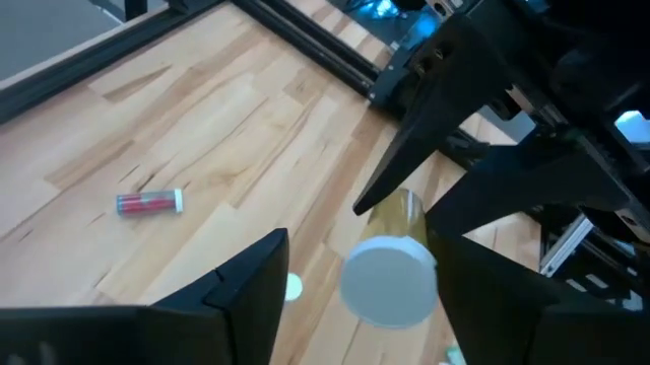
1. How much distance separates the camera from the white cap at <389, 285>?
87 mm from the camera.
